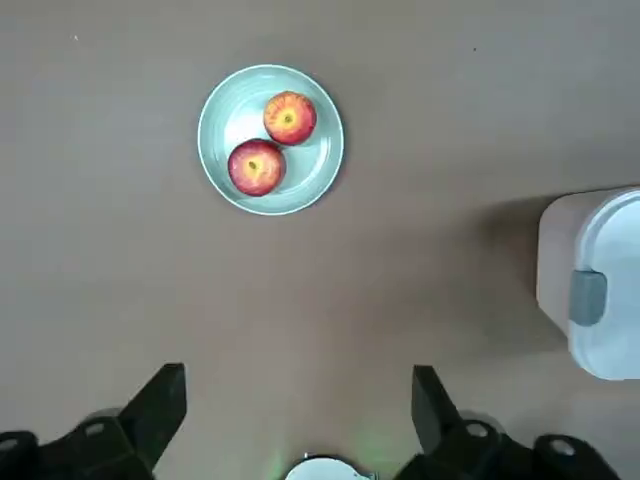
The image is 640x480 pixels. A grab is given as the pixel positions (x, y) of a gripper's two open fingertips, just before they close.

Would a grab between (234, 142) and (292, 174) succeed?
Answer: Yes

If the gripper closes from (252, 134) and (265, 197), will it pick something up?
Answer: Yes

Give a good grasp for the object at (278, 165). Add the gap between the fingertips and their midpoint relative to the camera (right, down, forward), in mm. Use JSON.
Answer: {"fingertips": [[247, 134], [271, 198]], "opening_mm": 90, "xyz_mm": [-84, -106, 525]}

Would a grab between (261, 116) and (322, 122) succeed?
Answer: Yes

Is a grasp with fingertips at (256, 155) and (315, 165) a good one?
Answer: No

